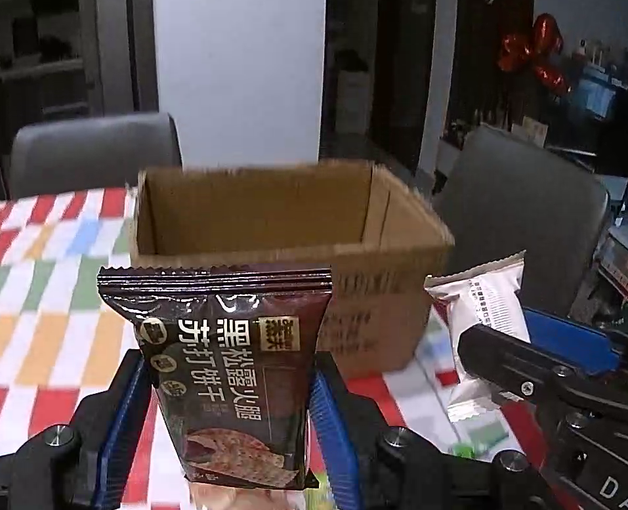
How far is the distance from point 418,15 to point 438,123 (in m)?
0.86

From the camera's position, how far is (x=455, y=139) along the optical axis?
2349 mm

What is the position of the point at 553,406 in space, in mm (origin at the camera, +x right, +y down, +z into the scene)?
(75, 44, 101)

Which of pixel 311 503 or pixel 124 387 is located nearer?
pixel 124 387

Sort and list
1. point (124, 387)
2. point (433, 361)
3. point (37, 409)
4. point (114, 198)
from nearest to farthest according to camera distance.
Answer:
point (124, 387) < point (37, 409) < point (433, 361) < point (114, 198)

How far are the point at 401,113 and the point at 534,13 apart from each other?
1406 millimetres

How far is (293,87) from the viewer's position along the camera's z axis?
1.38 metres

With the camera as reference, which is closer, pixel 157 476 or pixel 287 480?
pixel 287 480

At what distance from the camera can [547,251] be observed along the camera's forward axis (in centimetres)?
67.0

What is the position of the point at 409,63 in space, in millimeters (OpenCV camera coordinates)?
(805, -1460, 2837)

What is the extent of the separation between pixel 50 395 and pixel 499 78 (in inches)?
112.00

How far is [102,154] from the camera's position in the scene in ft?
2.34

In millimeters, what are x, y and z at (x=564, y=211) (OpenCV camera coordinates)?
(473, -78, 643)

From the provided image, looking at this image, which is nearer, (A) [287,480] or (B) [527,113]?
(A) [287,480]

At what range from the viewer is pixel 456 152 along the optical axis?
7.625 ft

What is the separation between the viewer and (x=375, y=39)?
323.0 cm

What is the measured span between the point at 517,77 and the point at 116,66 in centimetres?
239.8

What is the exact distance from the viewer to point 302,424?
0.384 feet

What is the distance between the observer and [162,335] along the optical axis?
0.09m

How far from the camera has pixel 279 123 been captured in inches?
56.67

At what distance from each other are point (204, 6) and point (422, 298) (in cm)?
125.7

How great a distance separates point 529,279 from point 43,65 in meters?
3.53

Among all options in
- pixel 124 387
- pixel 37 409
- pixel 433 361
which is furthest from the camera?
pixel 433 361
